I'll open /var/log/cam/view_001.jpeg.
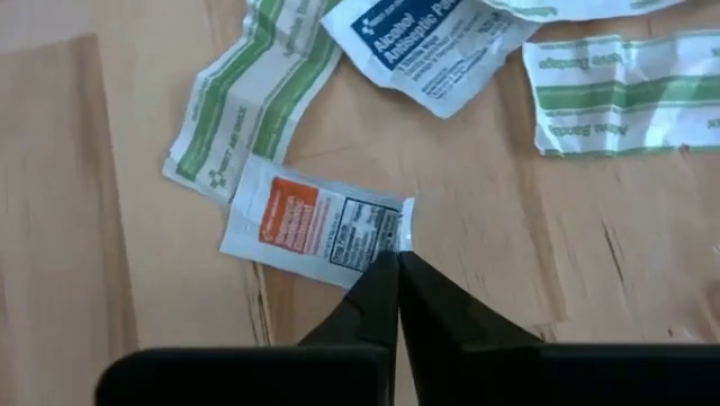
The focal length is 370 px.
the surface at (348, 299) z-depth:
2.9 in
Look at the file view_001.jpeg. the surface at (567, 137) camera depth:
3.8 in
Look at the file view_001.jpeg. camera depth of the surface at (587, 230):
3.8 in
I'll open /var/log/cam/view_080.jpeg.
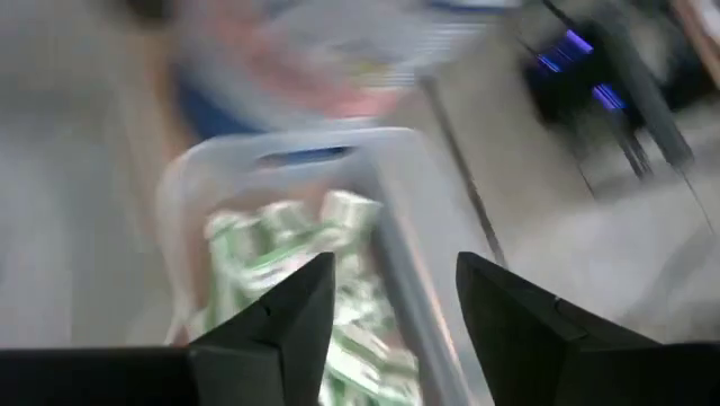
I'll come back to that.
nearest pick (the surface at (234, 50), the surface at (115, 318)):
the surface at (234, 50)
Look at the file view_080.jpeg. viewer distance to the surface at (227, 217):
7.5 in
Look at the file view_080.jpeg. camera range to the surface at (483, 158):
73.9 in
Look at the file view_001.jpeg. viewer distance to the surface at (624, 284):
3.4 in
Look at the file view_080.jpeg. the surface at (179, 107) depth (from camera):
7.5 in
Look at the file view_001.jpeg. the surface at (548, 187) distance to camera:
3.8 in
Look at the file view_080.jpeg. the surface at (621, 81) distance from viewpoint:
79.7 in
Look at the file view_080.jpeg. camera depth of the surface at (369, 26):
4.4 in
